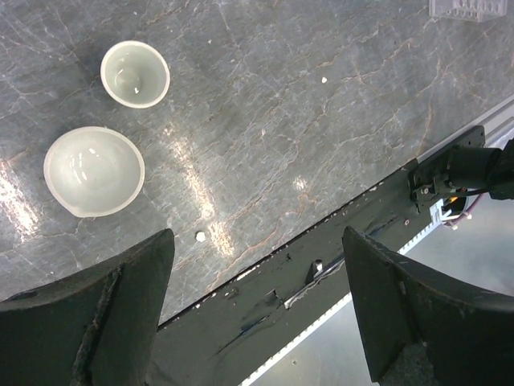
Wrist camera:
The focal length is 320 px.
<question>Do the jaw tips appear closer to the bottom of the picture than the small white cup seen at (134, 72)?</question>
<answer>Yes.</answer>
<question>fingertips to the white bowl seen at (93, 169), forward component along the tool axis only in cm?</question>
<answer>7.9 centimetres.</answer>
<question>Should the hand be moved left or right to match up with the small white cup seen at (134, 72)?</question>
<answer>Left.</answer>
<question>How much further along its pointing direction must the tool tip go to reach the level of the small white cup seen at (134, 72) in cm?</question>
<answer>15.3 centimetres.</answer>
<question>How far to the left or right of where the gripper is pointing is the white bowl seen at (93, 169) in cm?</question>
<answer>Left by 12.1 centimetres.</answer>
